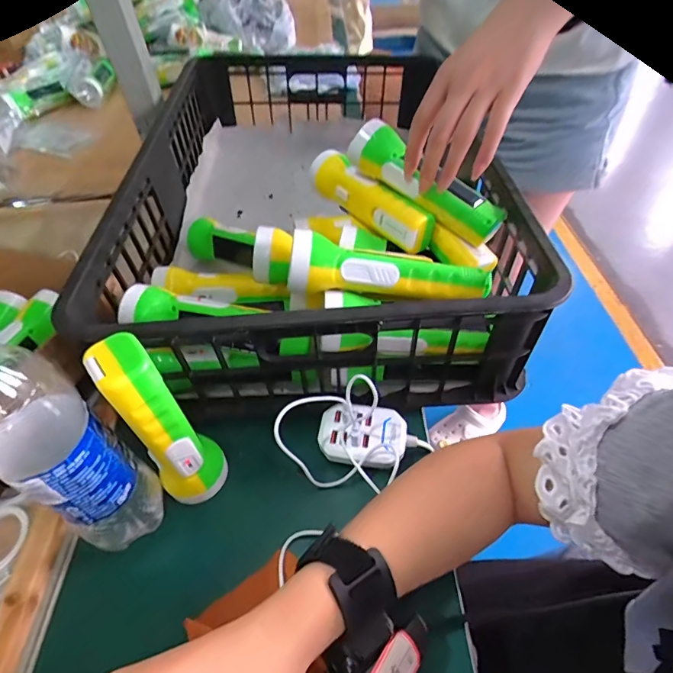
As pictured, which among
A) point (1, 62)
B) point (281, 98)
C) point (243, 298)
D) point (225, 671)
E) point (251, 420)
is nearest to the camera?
point (225, 671)

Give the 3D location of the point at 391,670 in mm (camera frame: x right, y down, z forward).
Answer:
(30, 183, 233)

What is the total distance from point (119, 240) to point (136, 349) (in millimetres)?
209

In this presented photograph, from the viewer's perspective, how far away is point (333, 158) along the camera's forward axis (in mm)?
487

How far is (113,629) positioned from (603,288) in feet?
6.91

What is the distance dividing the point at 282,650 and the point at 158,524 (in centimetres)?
20.2

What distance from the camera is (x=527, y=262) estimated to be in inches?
14.91

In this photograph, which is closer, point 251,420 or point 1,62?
point 251,420

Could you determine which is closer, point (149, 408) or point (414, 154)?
point (149, 408)

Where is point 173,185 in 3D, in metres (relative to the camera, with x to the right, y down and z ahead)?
(-0.216, -0.201, 0.563)

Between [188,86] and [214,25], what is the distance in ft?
2.38

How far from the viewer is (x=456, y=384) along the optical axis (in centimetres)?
41.5

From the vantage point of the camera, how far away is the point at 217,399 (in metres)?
0.41

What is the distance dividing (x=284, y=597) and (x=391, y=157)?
0.39 metres

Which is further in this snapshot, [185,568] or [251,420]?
[251,420]

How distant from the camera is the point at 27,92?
932 millimetres

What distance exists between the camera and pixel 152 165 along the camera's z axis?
49.5cm

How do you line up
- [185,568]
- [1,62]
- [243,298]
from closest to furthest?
1. [185,568]
2. [243,298]
3. [1,62]

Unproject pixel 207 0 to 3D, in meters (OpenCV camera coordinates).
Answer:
(-0.365, -0.949, 1.198)

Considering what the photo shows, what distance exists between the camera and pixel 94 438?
261mm

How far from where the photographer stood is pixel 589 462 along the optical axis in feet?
0.82

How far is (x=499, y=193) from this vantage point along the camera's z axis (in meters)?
0.44

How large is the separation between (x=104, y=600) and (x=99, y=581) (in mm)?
15
